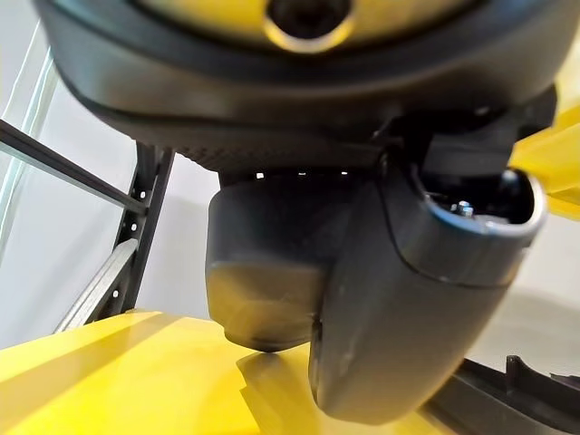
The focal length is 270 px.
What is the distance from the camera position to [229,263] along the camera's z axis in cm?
7.9

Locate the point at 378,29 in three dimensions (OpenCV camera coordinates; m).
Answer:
(0.012, -0.030, 0.041)

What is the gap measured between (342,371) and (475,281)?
0.044 m

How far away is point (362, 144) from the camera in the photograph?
0.197 ft

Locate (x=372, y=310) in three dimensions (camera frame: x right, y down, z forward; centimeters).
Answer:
(1.7, 1.9, 6.3)

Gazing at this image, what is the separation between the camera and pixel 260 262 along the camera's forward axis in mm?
77

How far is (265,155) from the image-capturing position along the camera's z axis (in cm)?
6.8

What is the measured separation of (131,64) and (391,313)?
0.222 feet

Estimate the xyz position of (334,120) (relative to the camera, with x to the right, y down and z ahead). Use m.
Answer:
(0.007, -0.021, 0.053)

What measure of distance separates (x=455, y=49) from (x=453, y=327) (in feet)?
0.179

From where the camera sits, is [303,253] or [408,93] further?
[303,253]

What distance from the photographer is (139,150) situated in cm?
54.2

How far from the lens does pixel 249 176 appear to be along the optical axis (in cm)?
8.2

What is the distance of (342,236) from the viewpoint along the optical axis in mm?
72

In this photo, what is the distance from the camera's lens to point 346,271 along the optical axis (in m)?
0.067

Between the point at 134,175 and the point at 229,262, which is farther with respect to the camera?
the point at 134,175

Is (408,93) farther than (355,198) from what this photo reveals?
No

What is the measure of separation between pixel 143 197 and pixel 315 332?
0.551m

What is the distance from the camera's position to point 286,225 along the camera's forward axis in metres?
0.078

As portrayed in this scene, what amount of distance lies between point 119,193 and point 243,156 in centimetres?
50.7

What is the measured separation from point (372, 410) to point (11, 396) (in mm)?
165

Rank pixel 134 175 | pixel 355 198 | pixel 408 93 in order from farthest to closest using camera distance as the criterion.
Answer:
pixel 134 175
pixel 355 198
pixel 408 93

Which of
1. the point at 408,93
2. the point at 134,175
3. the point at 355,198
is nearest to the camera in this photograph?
the point at 408,93
